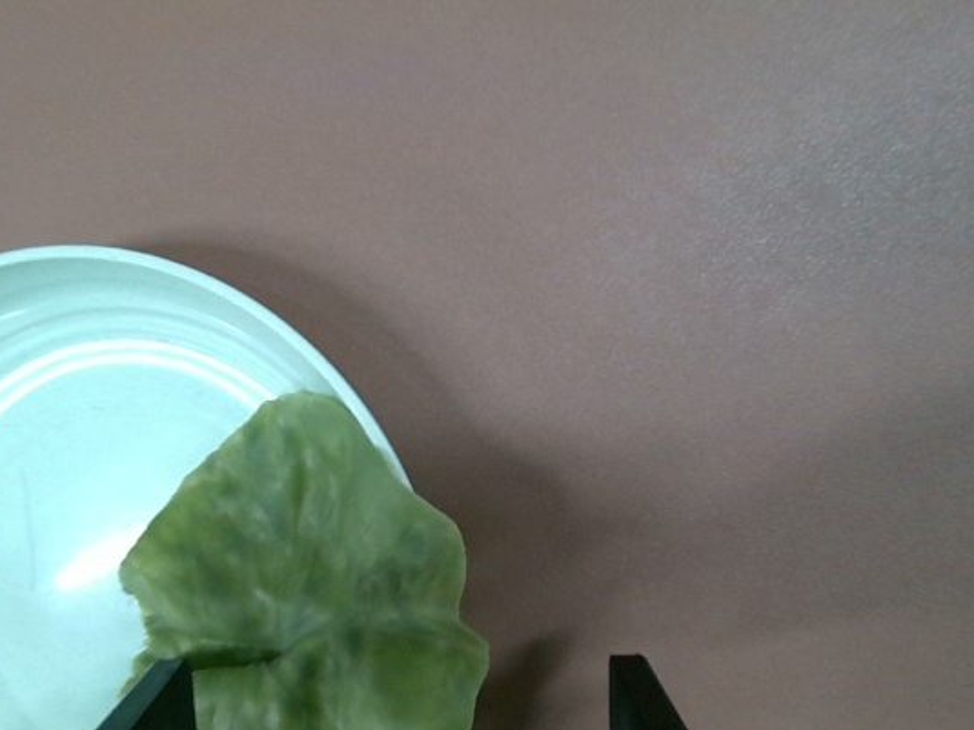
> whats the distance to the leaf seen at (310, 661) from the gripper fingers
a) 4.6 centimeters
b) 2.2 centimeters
b)
